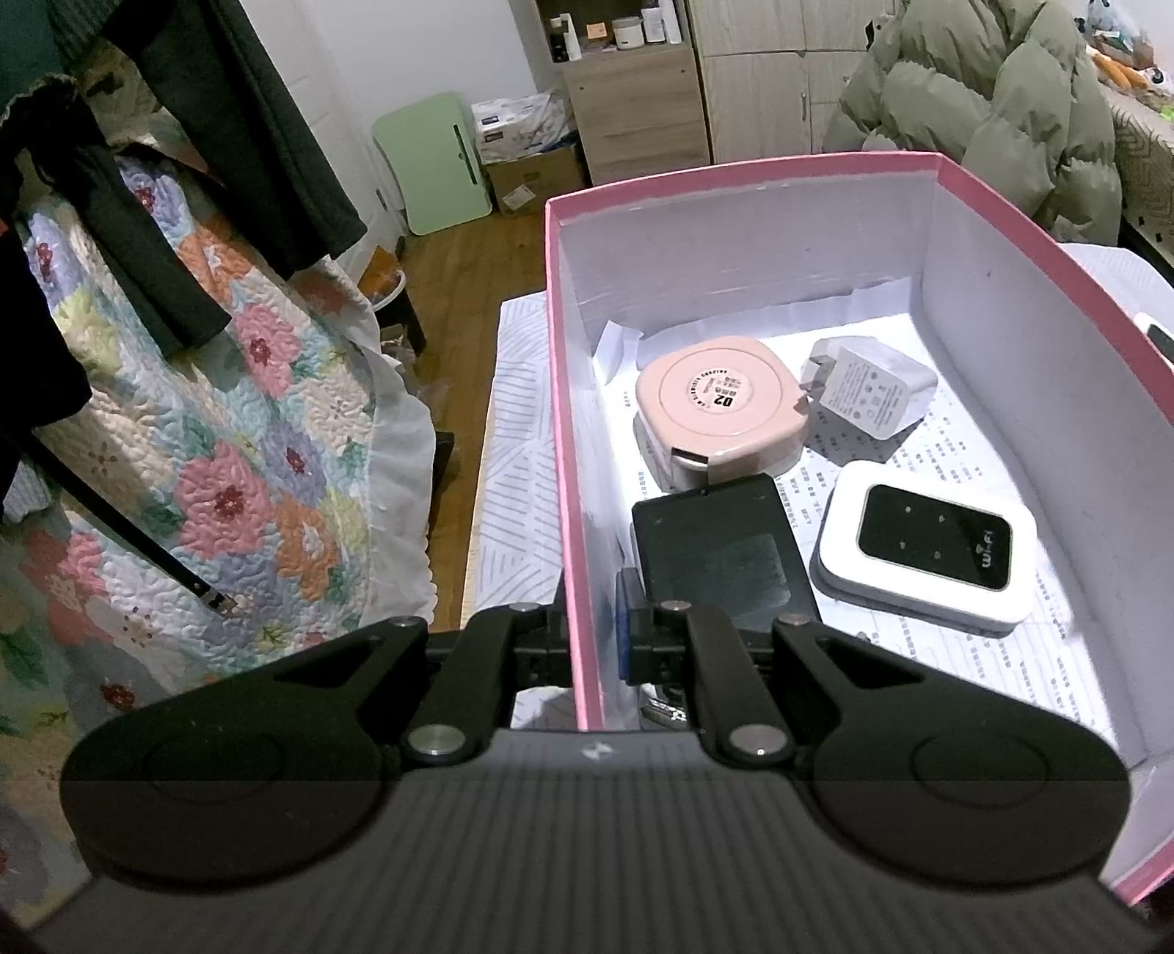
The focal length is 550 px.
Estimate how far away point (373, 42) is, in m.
1.520
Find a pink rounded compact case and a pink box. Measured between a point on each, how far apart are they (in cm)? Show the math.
Pink rounded compact case: at (723, 409), depth ≈ 22.8 cm
Pink box: at (674, 233), depth ≈ 23.9 cm
Offset in the image plane ≈ 8.5 cm
Depth offset = 23.9 - 22.8 = 1.1 cm
Total distance = √(offset in the image plane² + depth offset²) = √(8.5² + 1.1²) = 8.6 cm
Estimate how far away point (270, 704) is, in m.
0.061
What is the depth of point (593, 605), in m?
0.112
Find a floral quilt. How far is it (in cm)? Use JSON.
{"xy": [238, 448], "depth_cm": 63.6}
